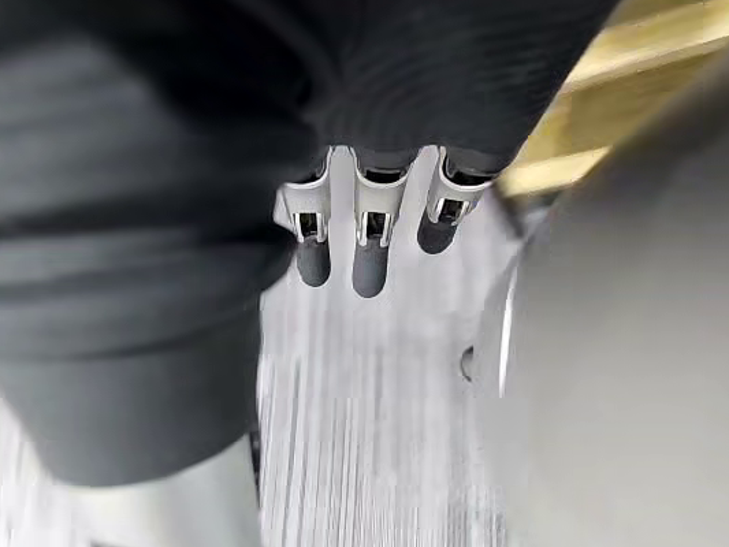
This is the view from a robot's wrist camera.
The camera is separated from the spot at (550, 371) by twelve centimetres.
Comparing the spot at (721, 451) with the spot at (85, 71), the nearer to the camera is the spot at (85, 71).
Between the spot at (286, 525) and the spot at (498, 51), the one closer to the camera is the spot at (498, 51).
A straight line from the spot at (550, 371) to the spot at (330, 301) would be fifty-nine centimetres long.
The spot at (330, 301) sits seventy centimetres from the camera.
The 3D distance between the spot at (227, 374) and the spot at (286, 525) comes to seventy-one centimetres.
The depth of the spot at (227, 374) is six centimetres.
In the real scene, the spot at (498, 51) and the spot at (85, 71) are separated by six centimetres, point to point.
